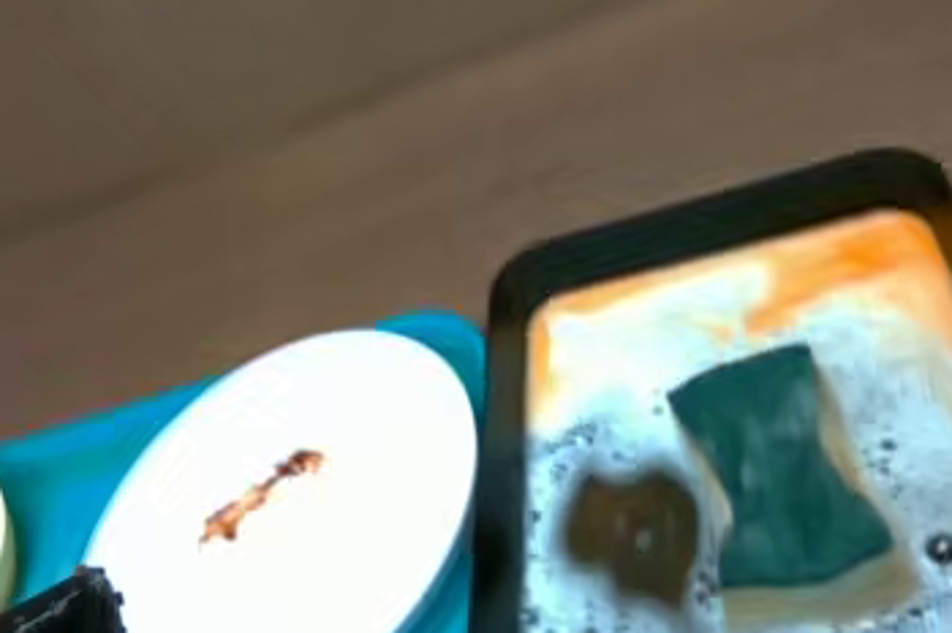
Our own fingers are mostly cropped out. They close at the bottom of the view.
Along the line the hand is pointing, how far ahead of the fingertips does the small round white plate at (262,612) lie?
19.8 centimeters.
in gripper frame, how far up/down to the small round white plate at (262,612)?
Down 19.1 centimeters.
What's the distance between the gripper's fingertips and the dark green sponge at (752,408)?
21.8 centimeters.
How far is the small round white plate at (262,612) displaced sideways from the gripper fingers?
Left 11.4 centimeters.
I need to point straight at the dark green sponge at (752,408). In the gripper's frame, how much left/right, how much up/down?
Right 7.1 centimeters; down 8.7 centimeters.
